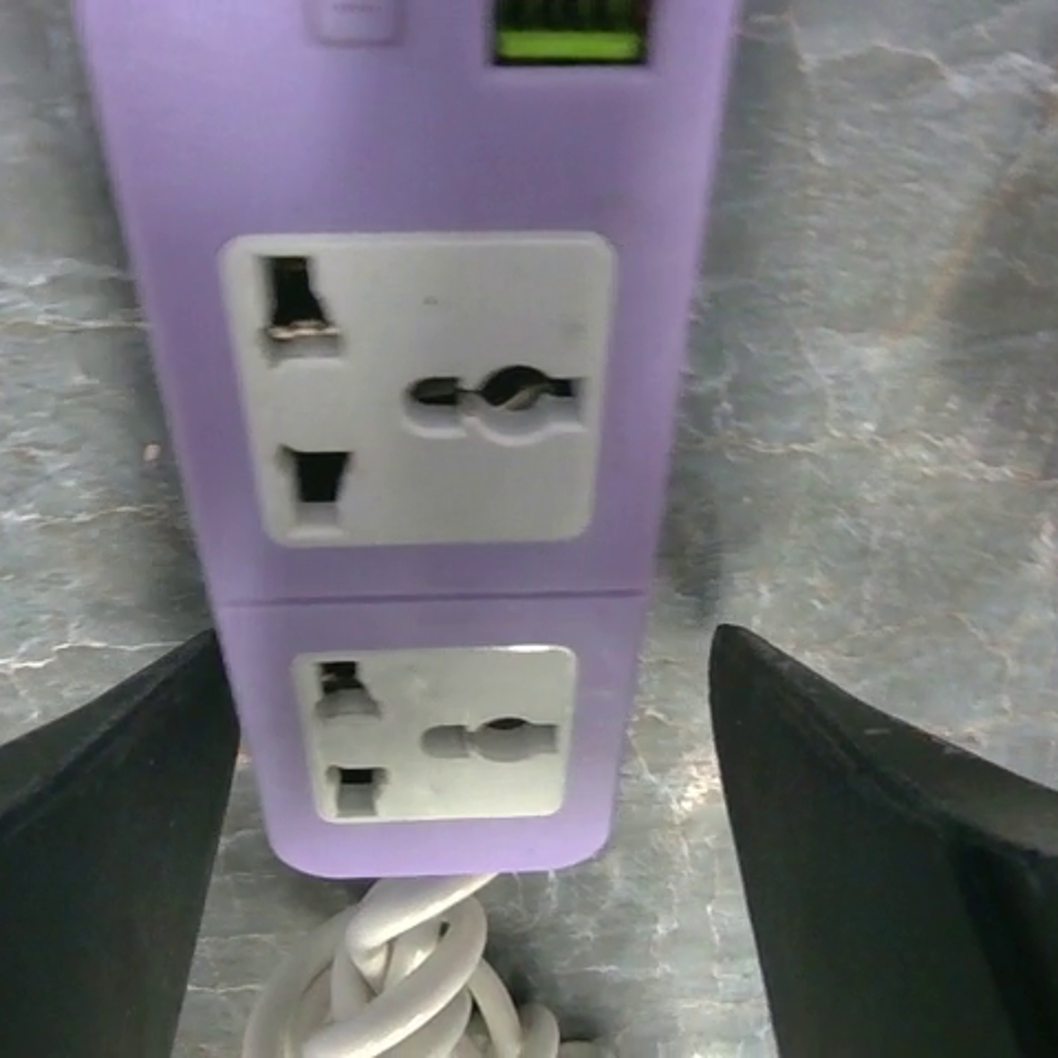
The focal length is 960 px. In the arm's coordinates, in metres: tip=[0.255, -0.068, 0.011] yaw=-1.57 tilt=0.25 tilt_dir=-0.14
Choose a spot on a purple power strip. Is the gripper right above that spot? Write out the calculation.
Purple power strip: at (303, 120)
Going straight down, the gripper lands at: (472, 651)
Offset right in the picture ≈ -0.013 m
Offset up in the picture ≈ 0.086 m
Picture right, in the arm's axes = (cos(yaw), sin(yaw)) = (cos(-1.57), sin(-1.57)) = (0.001, -1.000)
Picture up, in the arm's axes = (-sin(yaw), cos(yaw)) = (1.000, 0.001)
Move = offset right × picture right + offset up × picture up = -0.013 × (0.001, -1.000) + 0.086 × (1.000, 0.001) = (0.086, 0.013) m
New position = tip + move = (0.255, -0.068) + (0.086, 0.013) = (0.341, -0.055) m
Length of the move = √(0.086² + 0.013²) = 0.087 m
Lined up (within 0.02 m)? 0.087 ≥ 0.02, so no
